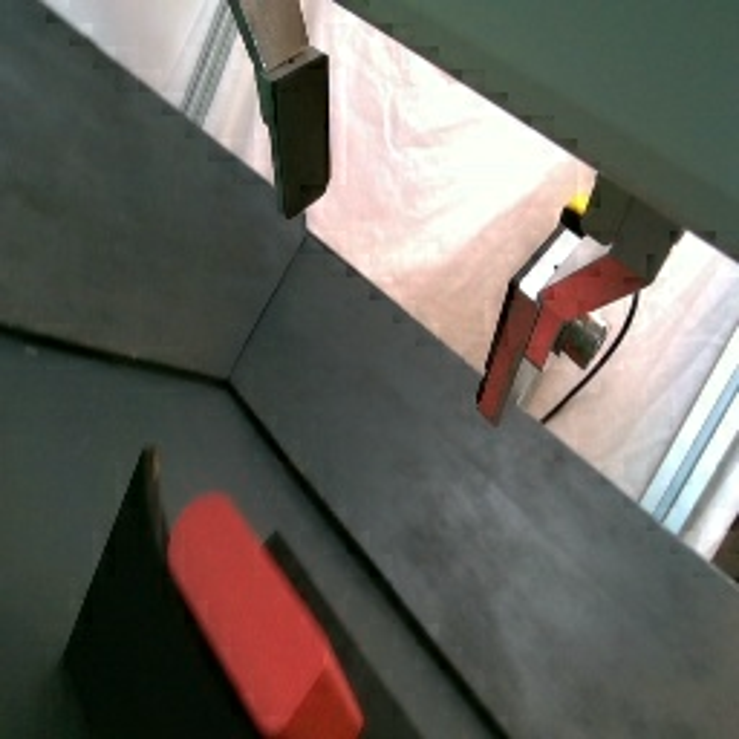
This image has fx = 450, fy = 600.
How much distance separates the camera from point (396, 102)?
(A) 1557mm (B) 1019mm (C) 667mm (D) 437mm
(C)
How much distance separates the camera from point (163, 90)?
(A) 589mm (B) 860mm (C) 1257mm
(B)
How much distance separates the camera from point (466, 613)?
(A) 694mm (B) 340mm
(B)
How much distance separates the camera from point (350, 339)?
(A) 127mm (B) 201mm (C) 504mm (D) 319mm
(C)
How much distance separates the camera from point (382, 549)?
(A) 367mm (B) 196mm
(A)
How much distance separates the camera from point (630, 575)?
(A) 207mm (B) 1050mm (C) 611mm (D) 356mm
(D)
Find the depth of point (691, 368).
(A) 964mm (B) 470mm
(B)
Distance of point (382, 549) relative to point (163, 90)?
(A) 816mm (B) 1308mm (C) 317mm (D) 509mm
(A)
